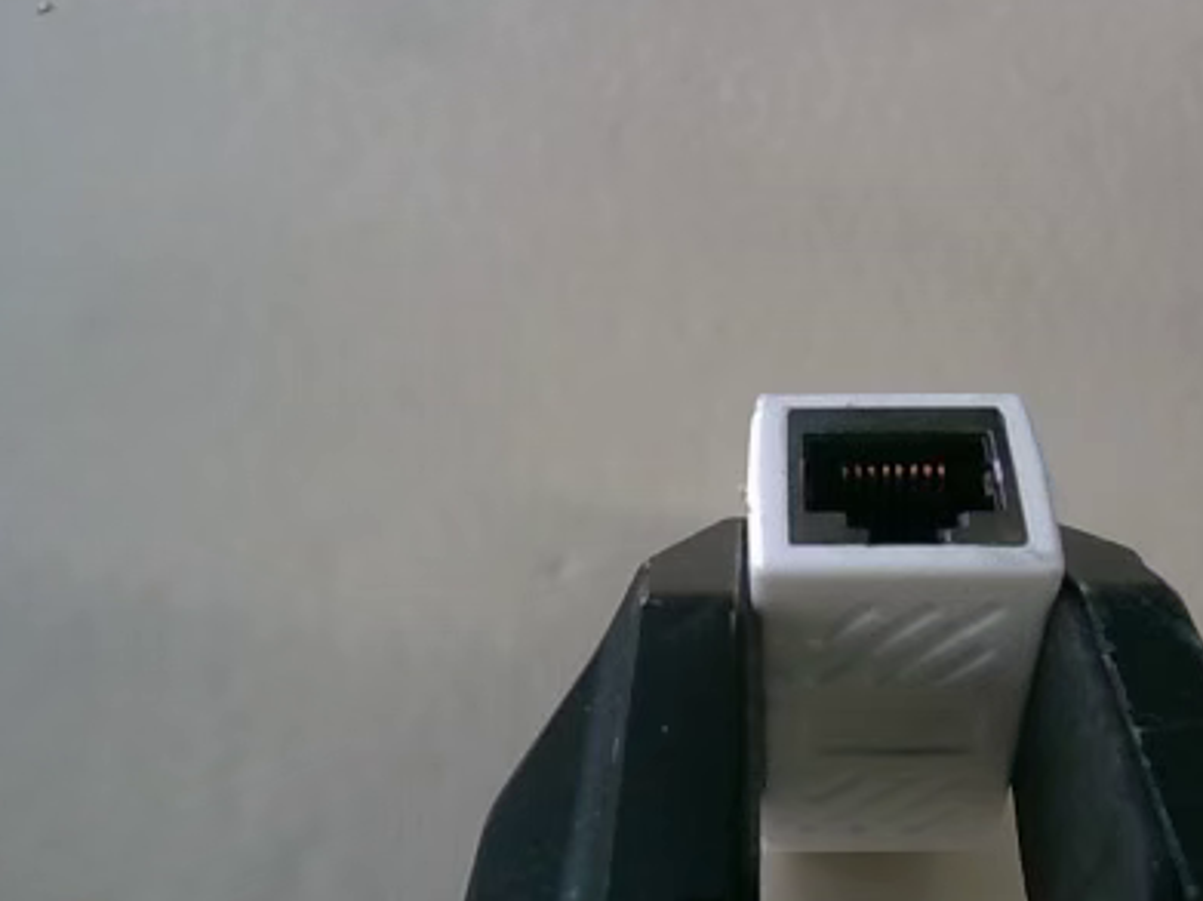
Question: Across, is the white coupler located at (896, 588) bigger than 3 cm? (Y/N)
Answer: N

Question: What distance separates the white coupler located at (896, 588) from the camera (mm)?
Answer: 79 mm

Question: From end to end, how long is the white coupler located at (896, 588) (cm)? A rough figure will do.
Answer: 4 cm

